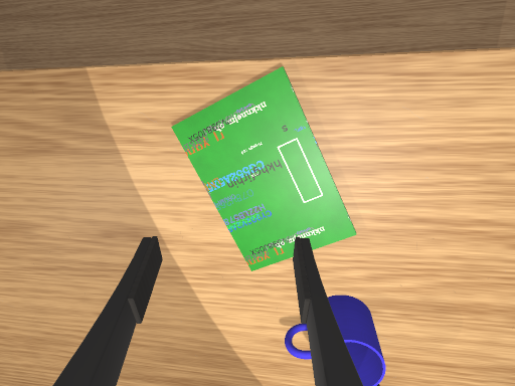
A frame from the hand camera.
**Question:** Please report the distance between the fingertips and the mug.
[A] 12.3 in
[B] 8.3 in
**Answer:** [A] 12.3 in

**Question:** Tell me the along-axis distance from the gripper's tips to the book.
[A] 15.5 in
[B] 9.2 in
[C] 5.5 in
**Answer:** [B] 9.2 in

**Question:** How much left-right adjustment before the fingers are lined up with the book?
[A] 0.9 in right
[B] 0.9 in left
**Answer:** [A] 0.9 in right

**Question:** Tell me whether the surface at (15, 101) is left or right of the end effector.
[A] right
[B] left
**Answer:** [B] left

